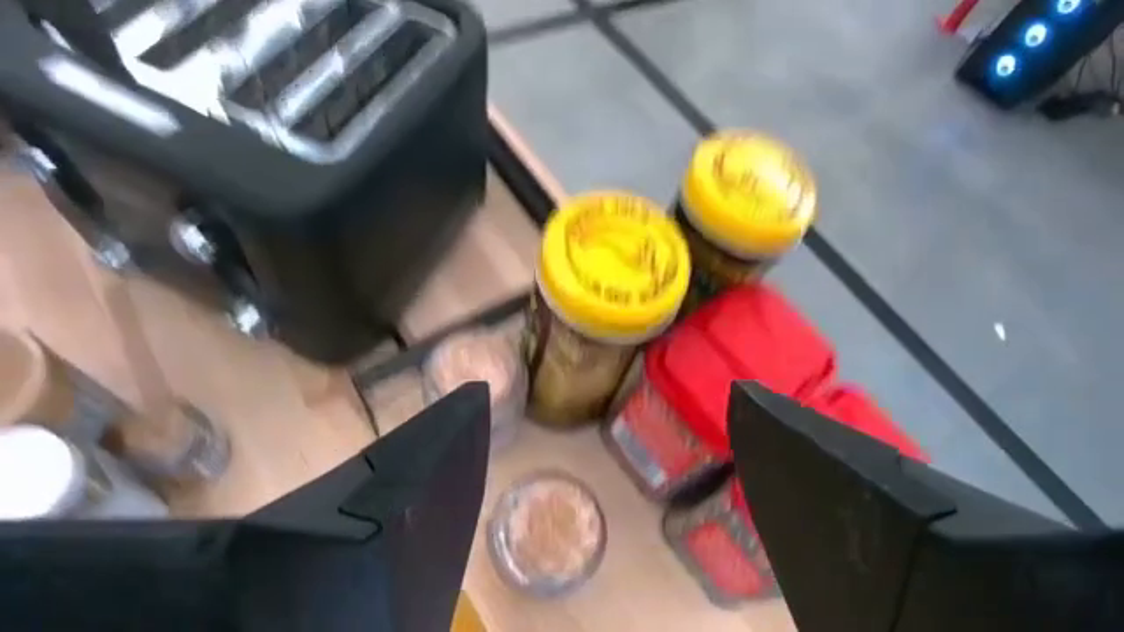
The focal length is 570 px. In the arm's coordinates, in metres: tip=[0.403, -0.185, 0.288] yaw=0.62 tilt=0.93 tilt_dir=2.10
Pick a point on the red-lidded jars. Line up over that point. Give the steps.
Red-lidded jars: pixel (747, 359)
Going straight down, the gripper lands at: (550, 532)
Gap right in the picture ≈ 0.064 m
Gap up in the picture ≈ 0.052 m
Picture right, in the arm's axes = (cos(yaw), sin(yaw)) = (cos(0.62), sin(0.62)) = (0.814, 0.581)
Picture up, in the arm's axes = (-sin(yaw), cos(yaw)) = (-0.581, 0.814)
Move = gap right · picture right + gap up · picture up = 0.064 · (0.814, 0.581) + 0.052 · (-0.581, 0.814) = (0.022, 0.080) m
New position = tip + move = (0.403, -0.185) + (0.022, 0.080) = (0.425, -0.105) m
Distance to move = √(0.022² + 0.080²) = 0.083 m
Lined up before the move (within 0.02 m)? 0.083 ≥ 0.02, so no
